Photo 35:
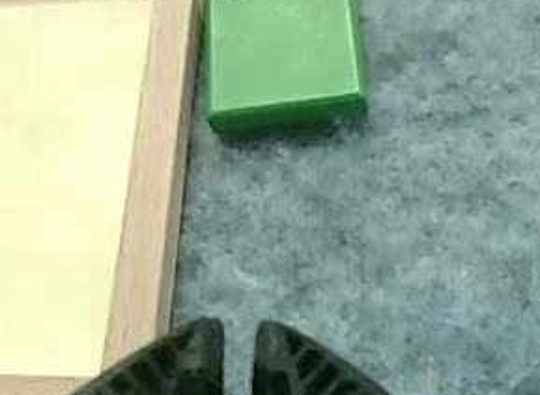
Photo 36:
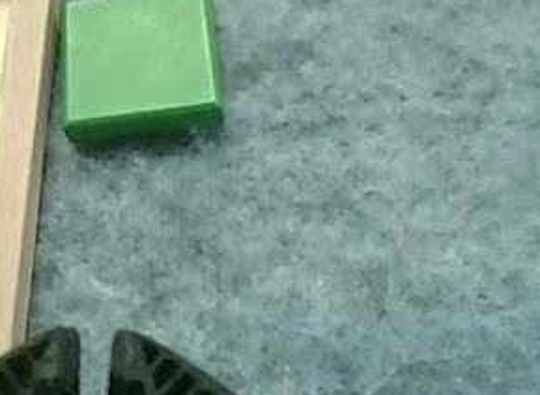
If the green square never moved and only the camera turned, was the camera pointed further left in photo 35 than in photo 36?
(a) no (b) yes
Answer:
b
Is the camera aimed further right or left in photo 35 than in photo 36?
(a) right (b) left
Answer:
b
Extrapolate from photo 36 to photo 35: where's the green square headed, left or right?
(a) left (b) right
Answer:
b
